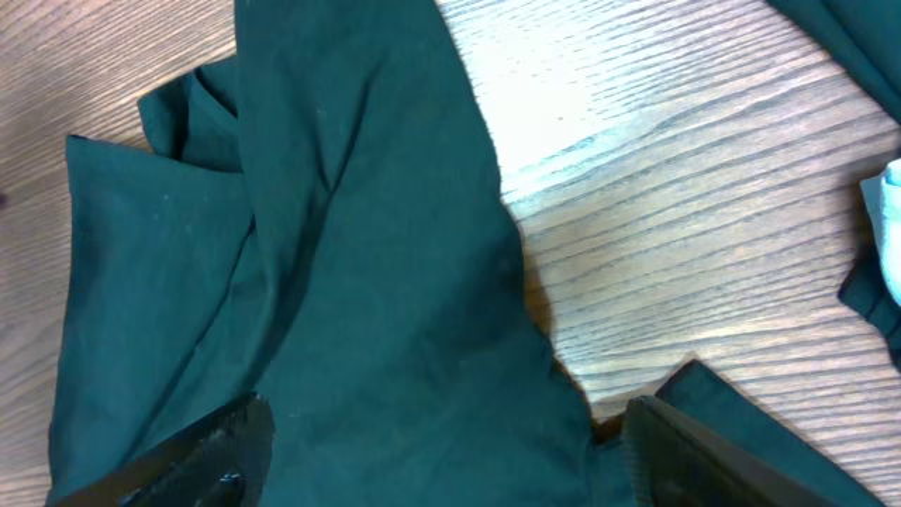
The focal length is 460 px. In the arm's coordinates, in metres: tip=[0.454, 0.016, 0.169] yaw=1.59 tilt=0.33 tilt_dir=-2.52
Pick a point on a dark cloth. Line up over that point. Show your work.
Dark cloth: at (855, 27)
Where the gripper would land: (505, 266)
Offset right in the image ~ 0.154 m
Offset up in the image ~ 0.118 m
Image right, in the arm's axes = (cos(yaw), sin(yaw)) = (cos(1.59), sin(1.59)) = (-0.019, 1.000)
Image up, in the arm's axes = (-sin(yaw), cos(yaw)) = (-1.000, -0.019)
Move = offset right * image right + offset up * image up = 0.154 * (-0.019, 1.000) + 0.118 * (-1.000, -0.019) = (-0.121, 0.152) m
Target = tip + move = (0.454, 0.016) + (-0.121, 0.152) = (0.333, 0.168) m
Length of the move = sqrt((-0.121)**2 + 0.152**2) = 0.194 m
Lined up to begin with (within 0.02 m)? 0.194 >= 0.02, so no
